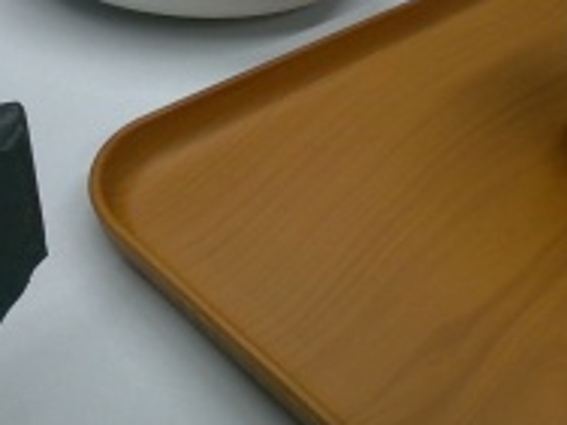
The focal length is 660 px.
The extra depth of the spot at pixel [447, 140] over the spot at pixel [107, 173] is 3.9 cm.
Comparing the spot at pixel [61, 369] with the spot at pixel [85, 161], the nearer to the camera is the spot at pixel [61, 369].
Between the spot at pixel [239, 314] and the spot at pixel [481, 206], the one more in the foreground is the spot at pixel [239, 314].
